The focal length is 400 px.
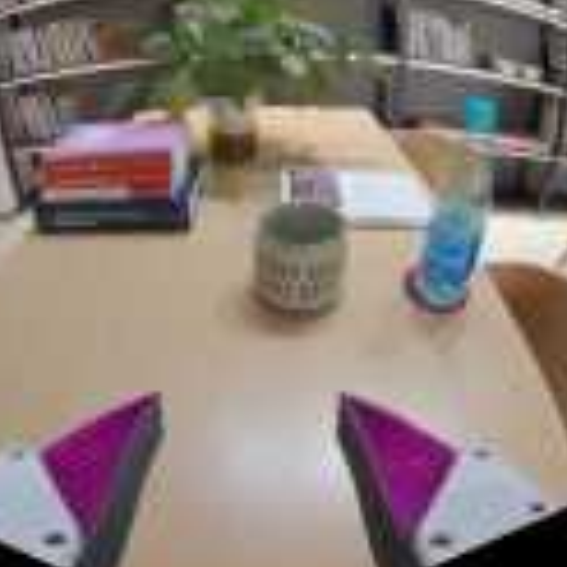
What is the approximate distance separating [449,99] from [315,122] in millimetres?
1504

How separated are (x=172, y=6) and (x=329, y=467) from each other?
1.944 meters

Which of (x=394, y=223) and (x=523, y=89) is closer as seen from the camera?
(x=394, y=223)

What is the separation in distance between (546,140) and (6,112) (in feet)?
10.701

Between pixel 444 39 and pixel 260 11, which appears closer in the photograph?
pixel 260 11

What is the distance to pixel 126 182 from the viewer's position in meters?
0.516

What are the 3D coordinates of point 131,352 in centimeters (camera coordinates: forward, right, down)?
(38.2, -15.1, 7.2)

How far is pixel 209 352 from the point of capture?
389 millimetres

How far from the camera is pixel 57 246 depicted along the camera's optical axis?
52.0 centimetres

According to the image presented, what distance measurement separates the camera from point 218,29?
57.8 centimetres

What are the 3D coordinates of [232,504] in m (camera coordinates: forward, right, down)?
(0.270, -0.034, 0.168)

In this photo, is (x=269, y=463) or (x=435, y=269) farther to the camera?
(x=435, y=269)

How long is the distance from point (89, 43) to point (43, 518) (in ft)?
7.159

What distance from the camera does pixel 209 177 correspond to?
2.299 ft

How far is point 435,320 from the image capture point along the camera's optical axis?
1.407ft

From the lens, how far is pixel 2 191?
6.271ft

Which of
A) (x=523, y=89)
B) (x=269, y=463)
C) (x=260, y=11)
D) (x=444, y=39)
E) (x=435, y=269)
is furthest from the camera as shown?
(x=523, y=89)

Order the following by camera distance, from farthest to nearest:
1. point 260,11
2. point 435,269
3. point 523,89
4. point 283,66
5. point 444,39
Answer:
point 523,89, point 444,39, point 260,11, point 283,66, point 435,269

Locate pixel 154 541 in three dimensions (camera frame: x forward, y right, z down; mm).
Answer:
(238, -88, 193)

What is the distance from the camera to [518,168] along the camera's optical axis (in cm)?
228.2

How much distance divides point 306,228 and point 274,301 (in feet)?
0.316

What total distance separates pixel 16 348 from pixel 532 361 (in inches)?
22.16

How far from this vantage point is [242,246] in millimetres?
535
